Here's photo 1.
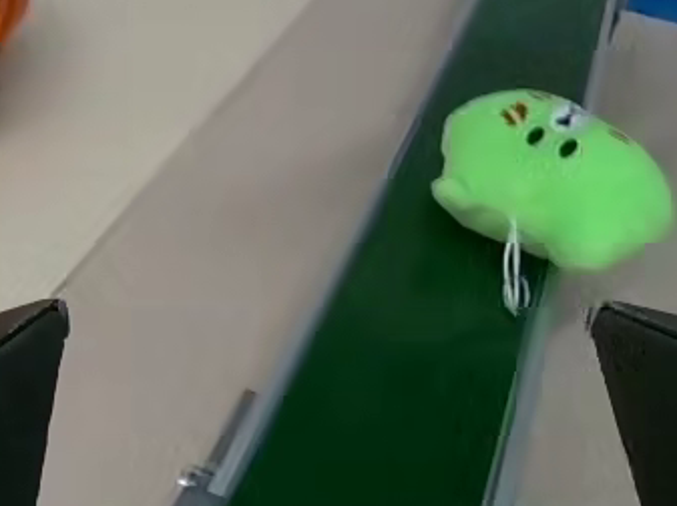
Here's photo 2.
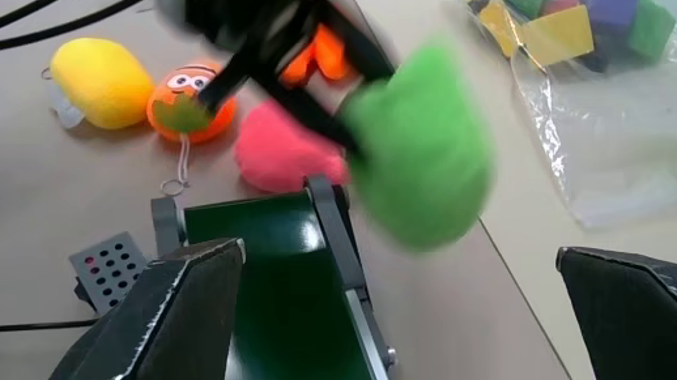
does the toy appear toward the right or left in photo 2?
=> left
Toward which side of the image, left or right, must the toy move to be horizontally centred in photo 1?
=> left
